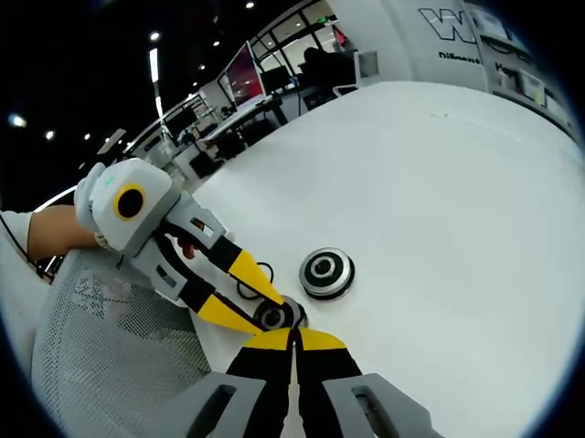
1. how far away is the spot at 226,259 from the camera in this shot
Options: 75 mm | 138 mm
138 mm
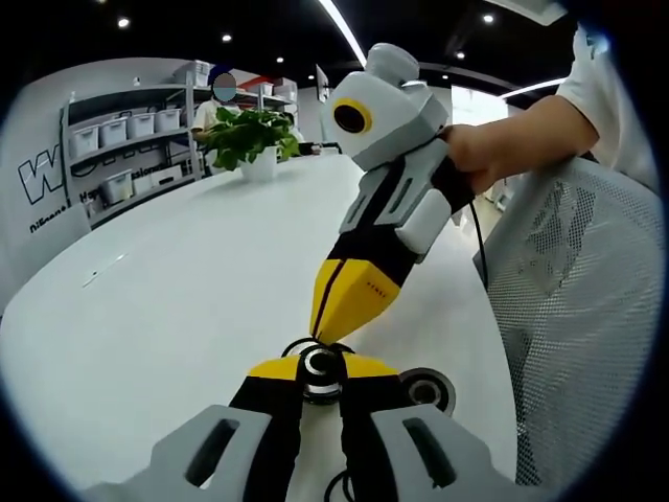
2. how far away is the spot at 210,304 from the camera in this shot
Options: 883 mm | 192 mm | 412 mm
192 mm
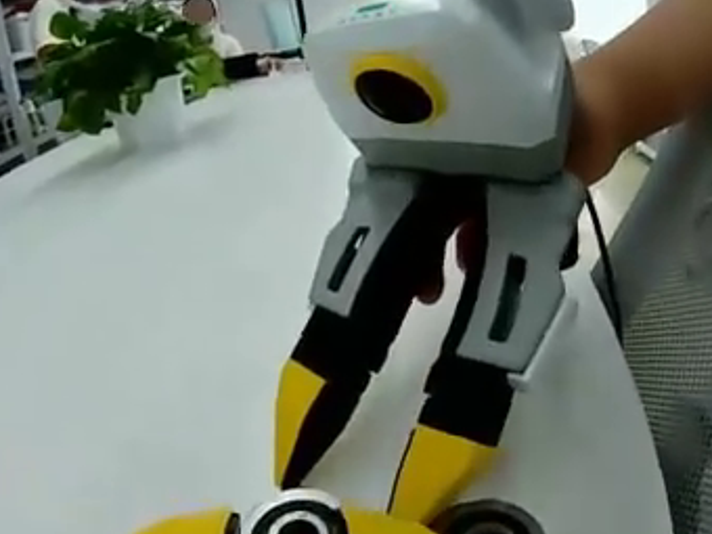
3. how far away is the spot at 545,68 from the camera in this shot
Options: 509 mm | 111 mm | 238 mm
111 mm
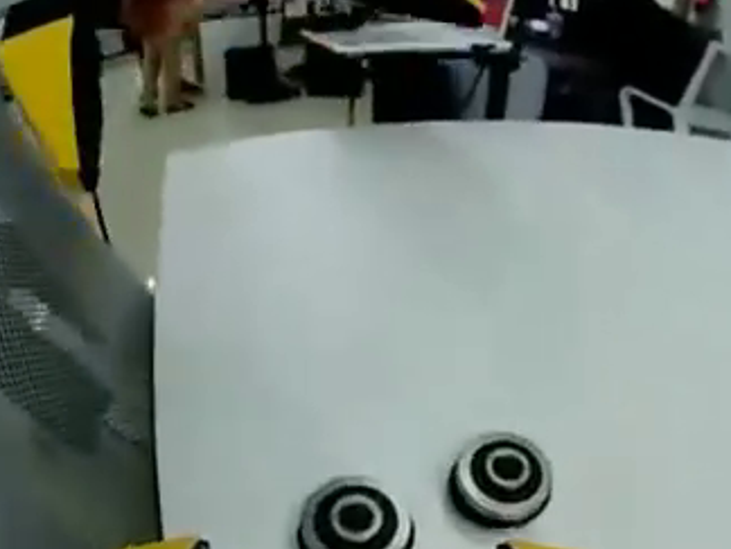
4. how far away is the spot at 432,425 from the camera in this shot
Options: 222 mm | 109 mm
222 mm
